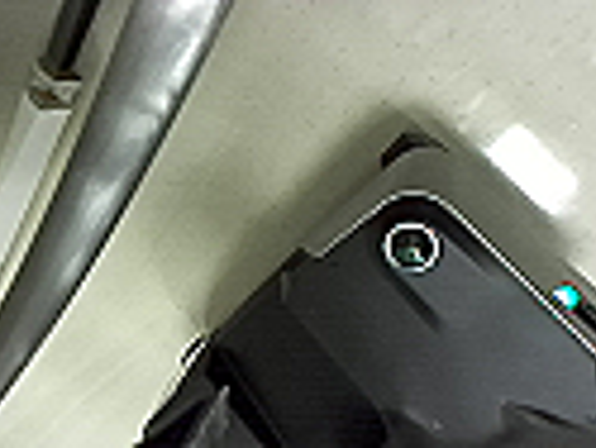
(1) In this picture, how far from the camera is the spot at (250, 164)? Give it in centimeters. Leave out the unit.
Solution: 77.7
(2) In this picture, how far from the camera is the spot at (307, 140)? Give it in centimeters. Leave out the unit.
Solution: 72.8
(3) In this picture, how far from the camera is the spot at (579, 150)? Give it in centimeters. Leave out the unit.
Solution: 61.1
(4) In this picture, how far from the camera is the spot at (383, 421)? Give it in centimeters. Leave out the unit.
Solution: 50.2
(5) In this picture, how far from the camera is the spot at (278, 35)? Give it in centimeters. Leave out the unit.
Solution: 68.9
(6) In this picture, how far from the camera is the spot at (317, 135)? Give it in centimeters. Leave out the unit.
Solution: 72.1
